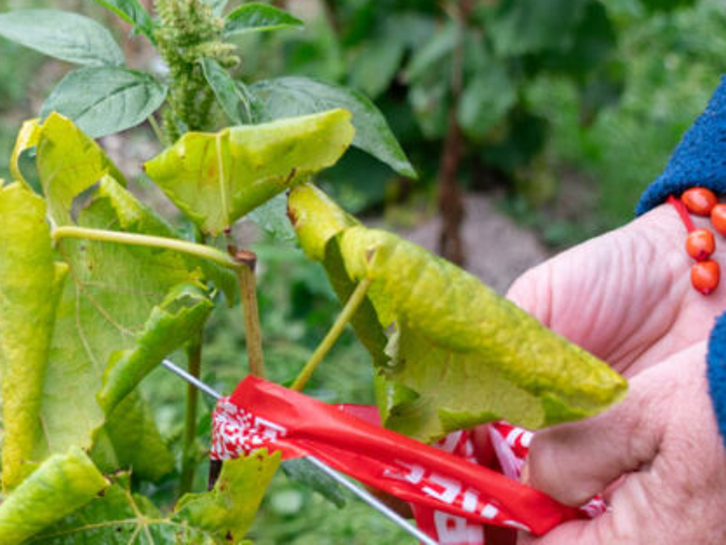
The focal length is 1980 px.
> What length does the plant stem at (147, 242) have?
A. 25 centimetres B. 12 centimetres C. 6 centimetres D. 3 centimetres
C. 6 centimetres
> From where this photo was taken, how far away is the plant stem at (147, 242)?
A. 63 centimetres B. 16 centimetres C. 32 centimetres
A. 63 centimetres
